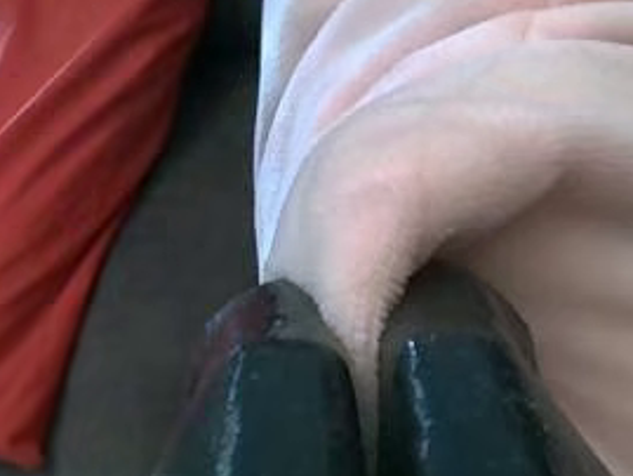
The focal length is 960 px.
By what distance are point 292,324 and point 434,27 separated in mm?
73

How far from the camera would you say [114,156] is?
0.770 metres

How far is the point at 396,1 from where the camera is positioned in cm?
15.2

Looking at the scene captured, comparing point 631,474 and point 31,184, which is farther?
point 31,184

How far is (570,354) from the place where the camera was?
0.097 meters

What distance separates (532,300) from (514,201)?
0.011 meters

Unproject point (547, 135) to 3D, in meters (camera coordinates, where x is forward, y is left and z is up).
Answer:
(0.095, -0.023, 0.010)

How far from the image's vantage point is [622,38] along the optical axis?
0.117 m

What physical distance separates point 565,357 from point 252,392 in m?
0.044

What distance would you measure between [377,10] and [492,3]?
3.0cm

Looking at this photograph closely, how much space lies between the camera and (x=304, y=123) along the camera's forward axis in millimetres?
161

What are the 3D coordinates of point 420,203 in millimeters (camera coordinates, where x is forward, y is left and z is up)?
(86, -9, 3)

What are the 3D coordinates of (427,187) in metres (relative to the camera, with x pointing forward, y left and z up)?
(0.087, -0.010, 0.005)

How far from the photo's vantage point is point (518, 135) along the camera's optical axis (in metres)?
0.094

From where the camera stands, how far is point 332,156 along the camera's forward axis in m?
0.092

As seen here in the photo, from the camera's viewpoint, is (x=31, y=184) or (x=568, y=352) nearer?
(x=568, y=352)

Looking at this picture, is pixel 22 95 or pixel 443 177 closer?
pixel 443 177

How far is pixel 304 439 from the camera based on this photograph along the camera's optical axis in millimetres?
63

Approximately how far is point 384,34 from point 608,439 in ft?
0.244

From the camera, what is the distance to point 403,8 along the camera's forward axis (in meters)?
0.148
